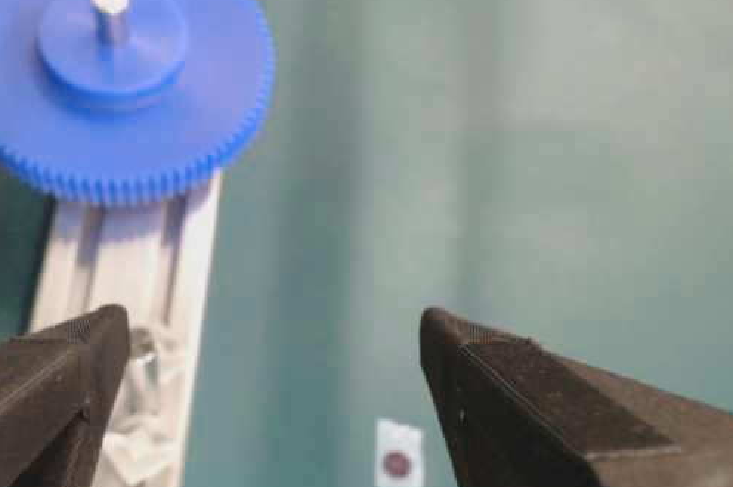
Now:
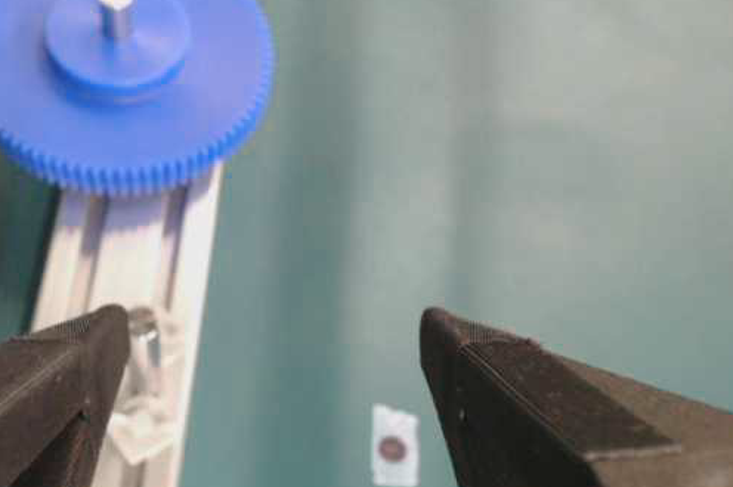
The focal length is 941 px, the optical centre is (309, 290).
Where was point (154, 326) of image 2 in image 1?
[151, 347]
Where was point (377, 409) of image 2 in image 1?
[381, 423]
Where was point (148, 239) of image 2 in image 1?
[146, 251]
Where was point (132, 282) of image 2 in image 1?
[130, 294]
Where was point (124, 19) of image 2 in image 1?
[121, 24]
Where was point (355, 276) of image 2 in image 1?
[358, 285]
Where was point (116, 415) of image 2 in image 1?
[113, 434]
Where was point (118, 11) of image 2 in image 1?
[114, 15]
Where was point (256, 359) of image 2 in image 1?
[257, 372]
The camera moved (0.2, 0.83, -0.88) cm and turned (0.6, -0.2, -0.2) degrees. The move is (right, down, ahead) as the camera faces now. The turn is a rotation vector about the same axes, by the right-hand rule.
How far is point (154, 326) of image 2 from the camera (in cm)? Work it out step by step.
In image 1: (151, 347)
Lens distortion: small
Without the rotation = (151, 347) rotated by (-0.6, 0.2, 0.2) degrees = (154, 356)
Shift in y = 356 − 326 = 30 px
Pixels from centre = 356 − 290 = 66 px
Depth = (focal length × move down − pixels from centre × move ahead) ÷ shift = (941 × 0.83 − 66 × (-0.88)) ÷ 30 = (781.03 − (-58.08)) ÷ 30 = 839.11 ÷ 30 = 28.0 cm
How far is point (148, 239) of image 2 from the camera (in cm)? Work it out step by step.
In image 1: (146, 251)
Lens distortion: small
Without the rotation = (146, 251) rotated by (-0.6, 0.2, 0.2) degrees = (150, 260)
Shift in y = 260 − 239 = 21 px
Pixels from centre = 260 − 290 = -30 px
Depth = (focal length × move down − pixels from centre × move ahead) ÷ shift = (941 × 0.83 − (-30) × (-0.88)) ÷ 21 = (781.03 − 26.4) ÷ 21 = 754.63 ÷ 21 = 35.9 cm
